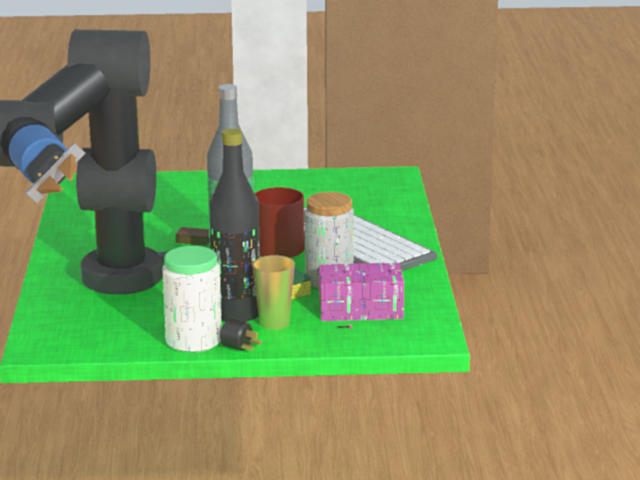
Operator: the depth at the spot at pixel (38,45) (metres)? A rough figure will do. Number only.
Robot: 6.8
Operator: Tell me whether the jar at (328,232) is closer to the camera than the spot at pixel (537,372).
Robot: Yes
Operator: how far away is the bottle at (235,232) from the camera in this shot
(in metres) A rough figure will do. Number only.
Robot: 2.6
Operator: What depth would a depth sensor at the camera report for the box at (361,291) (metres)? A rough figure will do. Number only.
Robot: 2.7
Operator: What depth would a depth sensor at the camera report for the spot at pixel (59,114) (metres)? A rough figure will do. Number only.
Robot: 2.6
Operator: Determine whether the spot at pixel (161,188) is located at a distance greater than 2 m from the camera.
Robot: Yes
